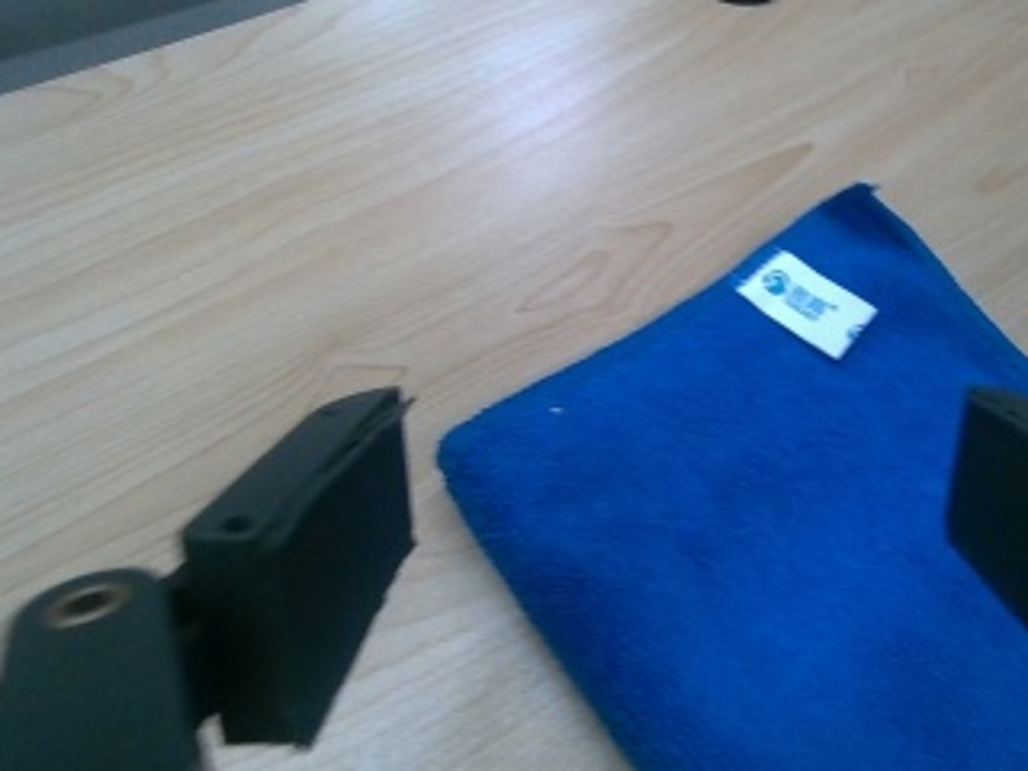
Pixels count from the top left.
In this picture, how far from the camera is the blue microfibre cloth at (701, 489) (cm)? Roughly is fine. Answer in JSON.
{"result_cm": 18}
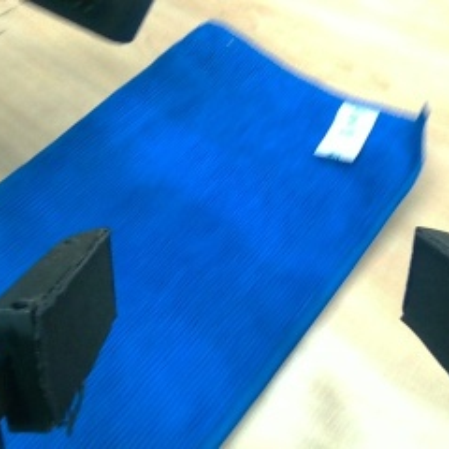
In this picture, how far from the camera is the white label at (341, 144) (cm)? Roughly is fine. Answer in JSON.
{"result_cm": 21}
